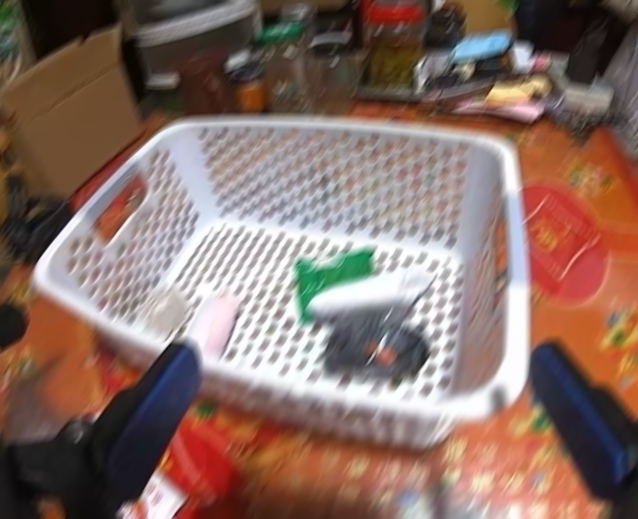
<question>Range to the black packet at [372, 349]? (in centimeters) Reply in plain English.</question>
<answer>From the viewpoint of this photo, the black packet at [372, 349] is 24.9 centimetres away.</answer>
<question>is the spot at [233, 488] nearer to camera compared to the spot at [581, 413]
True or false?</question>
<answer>False</answer>
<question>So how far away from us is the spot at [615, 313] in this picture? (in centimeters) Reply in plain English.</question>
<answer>The spot at [615, 313] sits 27.1 centimetres from the camera.</answer>
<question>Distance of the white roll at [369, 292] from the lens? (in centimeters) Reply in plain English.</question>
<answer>The distance from the camera to the white roll at [369, 292] comes out to 27.1 centimetres.</answer>
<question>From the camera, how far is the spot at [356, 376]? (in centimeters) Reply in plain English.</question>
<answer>The spot at [356, 376] sits 26.3 centimetres from the camera.</answer>
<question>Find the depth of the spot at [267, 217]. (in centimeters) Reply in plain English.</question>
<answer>In camera coordinates, the spot at [267, 217] has a depth of 38.5 centimetres.</answer>
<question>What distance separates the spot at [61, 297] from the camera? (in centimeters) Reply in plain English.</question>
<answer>The spot at [61, 297] lies at roughly 20.5 centimetres from the camera.</answer>
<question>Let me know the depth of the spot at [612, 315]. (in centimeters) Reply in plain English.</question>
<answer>The spot at [612, 315] lies at roughly 27.1 centimetres from the camera.</answer>
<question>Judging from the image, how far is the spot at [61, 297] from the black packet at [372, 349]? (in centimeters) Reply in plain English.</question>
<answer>Measured in 3D, the distance from the spot at [61, 297] to the black packet at [372, 349] is 20.4 centimetres.</answer>
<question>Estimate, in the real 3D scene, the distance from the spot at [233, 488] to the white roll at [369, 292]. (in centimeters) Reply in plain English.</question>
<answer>The segment joining the spot at [233, 488] and the white roll at [369, 292] has a length of 17.4 centimetres.</answer>
